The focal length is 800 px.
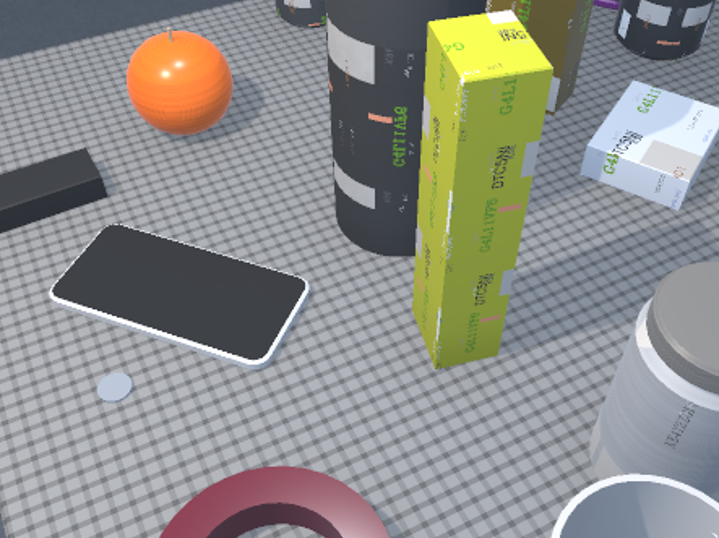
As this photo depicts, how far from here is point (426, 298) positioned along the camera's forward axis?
45.5cm

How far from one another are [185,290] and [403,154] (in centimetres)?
15.9

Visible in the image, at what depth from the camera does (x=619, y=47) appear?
695mm

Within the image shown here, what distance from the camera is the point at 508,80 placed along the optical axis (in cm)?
32.6

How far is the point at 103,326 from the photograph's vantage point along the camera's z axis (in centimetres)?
49.3

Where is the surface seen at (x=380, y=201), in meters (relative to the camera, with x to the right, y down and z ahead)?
(0.013, -0.041, 0.496)

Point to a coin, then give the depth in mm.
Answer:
(114, 388), 460 mm

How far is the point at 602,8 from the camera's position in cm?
73.9

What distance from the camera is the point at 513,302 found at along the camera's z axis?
0.501 m

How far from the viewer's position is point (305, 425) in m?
0.443

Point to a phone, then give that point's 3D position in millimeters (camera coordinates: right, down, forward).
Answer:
(182, 295), at (-109, 17, 498)

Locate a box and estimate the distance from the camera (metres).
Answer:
[653, 145], 0.561 metres

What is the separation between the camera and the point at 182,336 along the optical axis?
0.477 meters

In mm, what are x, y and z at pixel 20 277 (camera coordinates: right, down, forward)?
(-217, 6, 521)

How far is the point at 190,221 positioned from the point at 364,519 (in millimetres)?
261
